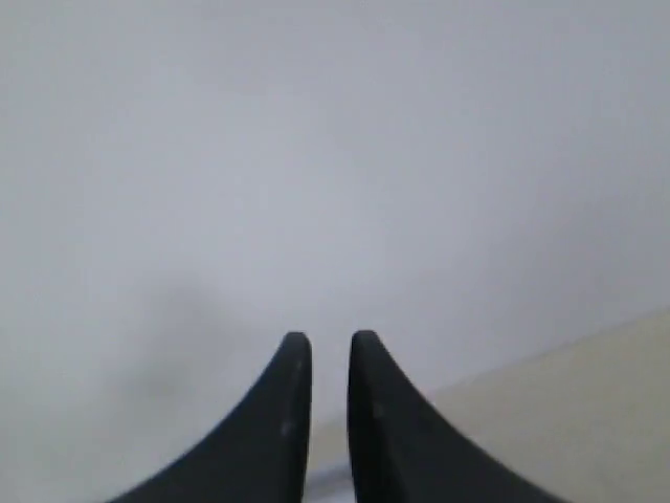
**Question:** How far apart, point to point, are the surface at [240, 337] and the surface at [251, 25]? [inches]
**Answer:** About 15 in.

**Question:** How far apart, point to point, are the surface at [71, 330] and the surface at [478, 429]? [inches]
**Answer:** About 20 in.

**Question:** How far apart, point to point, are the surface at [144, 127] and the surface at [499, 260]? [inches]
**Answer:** About 18 in.

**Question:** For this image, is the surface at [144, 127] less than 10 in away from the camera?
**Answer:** No.

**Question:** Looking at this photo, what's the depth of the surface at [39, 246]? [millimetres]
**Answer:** About 642 mm.

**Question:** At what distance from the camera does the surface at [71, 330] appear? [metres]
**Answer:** About 0.67 m.

